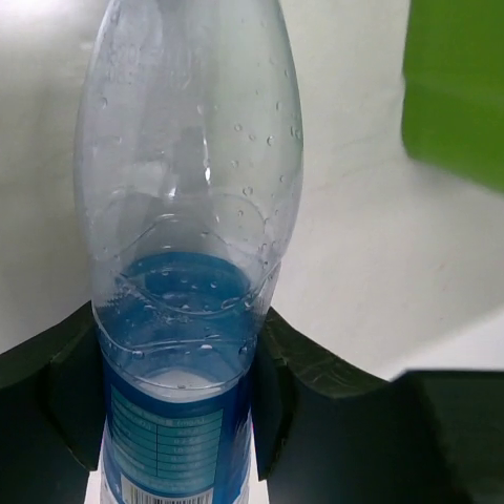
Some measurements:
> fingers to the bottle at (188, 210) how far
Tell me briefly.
The bottle at (188, 210) is 3.7 cm away.
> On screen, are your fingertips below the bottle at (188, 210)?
Yes.
